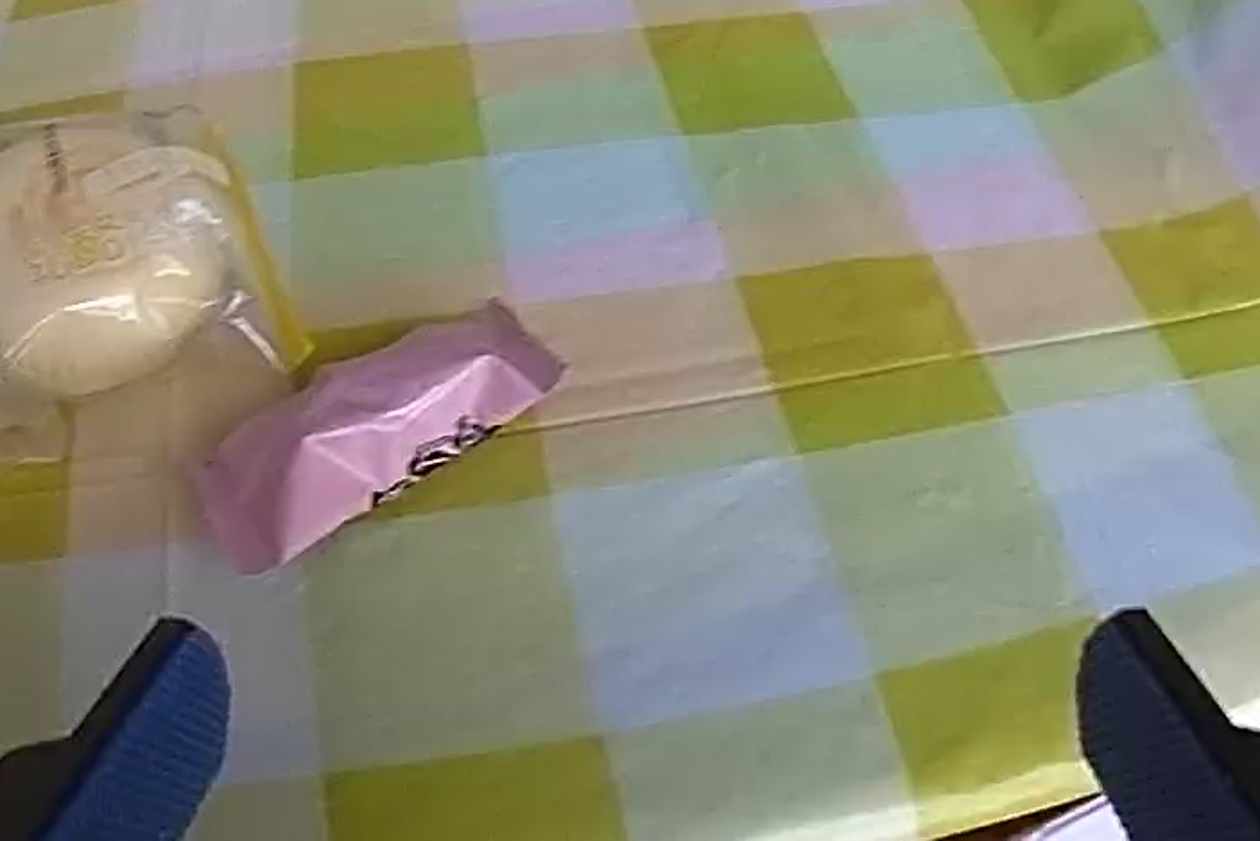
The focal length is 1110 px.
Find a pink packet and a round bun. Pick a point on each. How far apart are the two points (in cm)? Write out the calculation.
Pink packet: pixel (395, 415), depth ≈ 22.8 cm
Round bun: pixel (86, 253), depth ≈ 21.5 cm
Difference across the image ≈ 7.6 cm
Depth difference = 22.8 - 21.5 = 1.3 cm
Straight-line distance = sqrt(difference across the image^2 + depth difference^2) = sqrt(7.6^2 + 1.3^2) = 7.7 cm
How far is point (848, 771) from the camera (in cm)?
20.6
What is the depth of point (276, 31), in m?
0.34
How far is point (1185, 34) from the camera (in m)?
0.33
